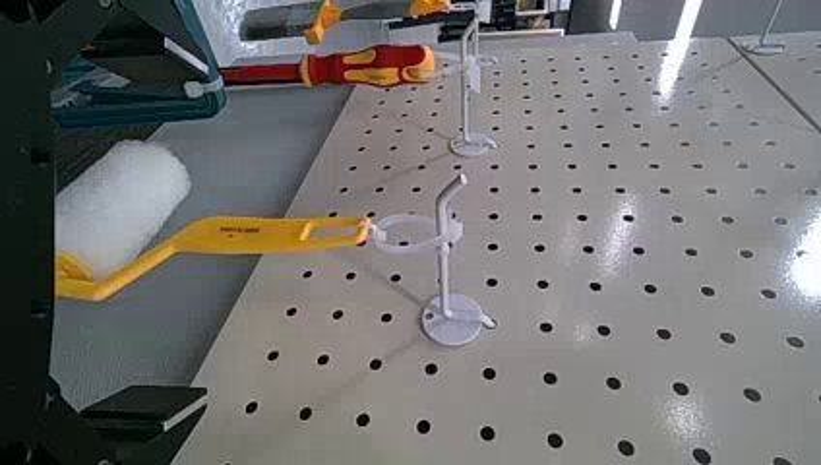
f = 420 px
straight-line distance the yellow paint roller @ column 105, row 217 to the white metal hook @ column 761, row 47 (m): 0.571
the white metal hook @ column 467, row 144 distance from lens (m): 0.350
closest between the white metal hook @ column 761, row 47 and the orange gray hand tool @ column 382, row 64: orange gray hand tool
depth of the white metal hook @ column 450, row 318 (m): 0.227
